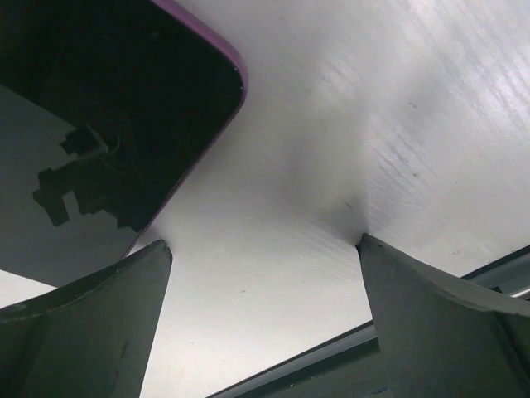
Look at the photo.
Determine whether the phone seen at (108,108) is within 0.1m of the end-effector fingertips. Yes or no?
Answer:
yes
